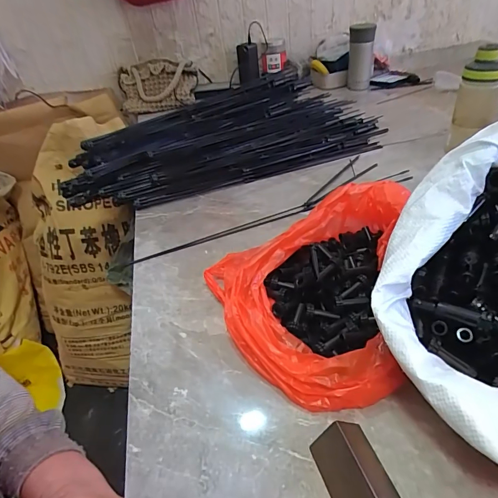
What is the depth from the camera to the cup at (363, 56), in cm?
110.6
